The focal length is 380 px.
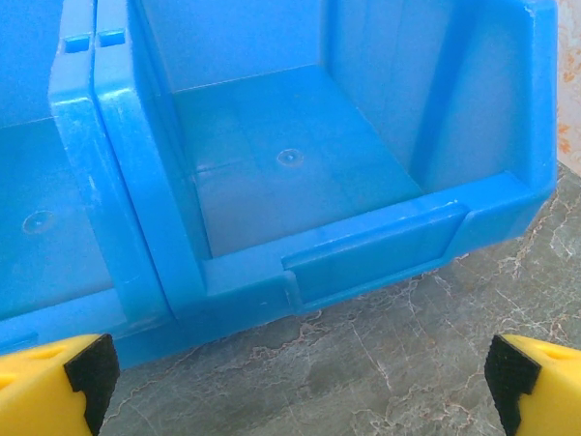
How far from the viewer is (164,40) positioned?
10.73 inches

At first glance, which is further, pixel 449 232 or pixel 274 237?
pixel 274 237

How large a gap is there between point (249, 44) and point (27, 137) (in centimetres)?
17.8

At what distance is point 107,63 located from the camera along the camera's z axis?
0.11m

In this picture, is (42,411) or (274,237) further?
(274,237)

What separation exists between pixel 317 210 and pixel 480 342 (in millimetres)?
104

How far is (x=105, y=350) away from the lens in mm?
91

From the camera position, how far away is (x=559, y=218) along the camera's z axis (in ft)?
0.68

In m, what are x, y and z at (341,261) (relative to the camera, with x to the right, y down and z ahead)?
(0.020, 0.017, 0.144)

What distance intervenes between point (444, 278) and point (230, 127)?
6.87 inches

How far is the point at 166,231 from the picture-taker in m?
0.12

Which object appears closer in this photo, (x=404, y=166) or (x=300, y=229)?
(x=300, y=229)

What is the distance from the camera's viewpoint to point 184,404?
0.15m

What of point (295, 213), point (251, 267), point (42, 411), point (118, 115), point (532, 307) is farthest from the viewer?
point (295, 213)

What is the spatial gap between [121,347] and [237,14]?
0.803ft

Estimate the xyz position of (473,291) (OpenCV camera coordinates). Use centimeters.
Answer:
(8.9, 3.6, 18.1)

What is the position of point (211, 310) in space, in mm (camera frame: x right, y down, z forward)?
(-28, 33, 135)

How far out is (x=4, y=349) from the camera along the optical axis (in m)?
0.12

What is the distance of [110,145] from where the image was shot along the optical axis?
0.11 meters

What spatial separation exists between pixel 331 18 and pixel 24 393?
0.29 m

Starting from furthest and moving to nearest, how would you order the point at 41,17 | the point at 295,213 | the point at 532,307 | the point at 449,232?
the point at 41,17 > the point at 295,213 > the point at 532,307 > the point at 449,232

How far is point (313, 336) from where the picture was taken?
0.17 metres

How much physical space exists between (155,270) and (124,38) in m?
0.08
